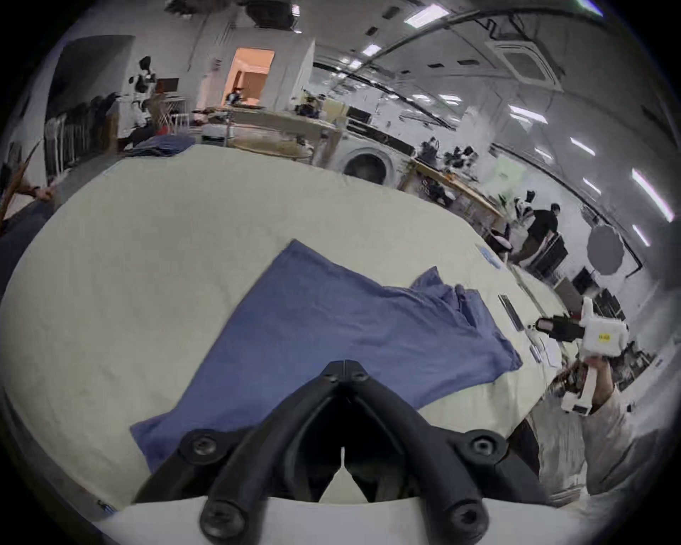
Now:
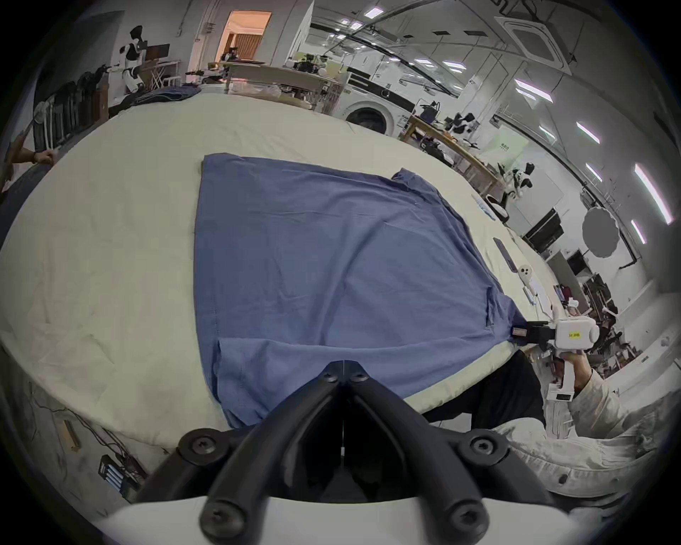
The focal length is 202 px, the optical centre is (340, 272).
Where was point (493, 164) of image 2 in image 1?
[493, 195]
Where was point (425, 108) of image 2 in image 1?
[424, 146]
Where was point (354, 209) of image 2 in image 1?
[341, 314]
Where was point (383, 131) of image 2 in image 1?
[382, 178]
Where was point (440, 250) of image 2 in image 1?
[438, 341]
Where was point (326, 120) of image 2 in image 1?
[321, 177]
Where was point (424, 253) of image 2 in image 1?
[419, 352]
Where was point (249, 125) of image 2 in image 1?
[235, 196]
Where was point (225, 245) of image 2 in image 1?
[199, 383]
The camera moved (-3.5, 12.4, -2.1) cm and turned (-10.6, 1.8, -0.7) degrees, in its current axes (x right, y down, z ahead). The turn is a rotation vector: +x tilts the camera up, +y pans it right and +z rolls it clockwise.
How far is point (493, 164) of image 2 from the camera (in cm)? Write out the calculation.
Same point in image 1: (493, 195)
Lens distortion: too large to triangulate
Depth by eye: about 363.1 cm
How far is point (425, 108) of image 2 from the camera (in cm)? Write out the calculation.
Same point in image 1: (424, 146)
Lens distortion: too large to triangulate
Depth by eye: about 163.4 cm
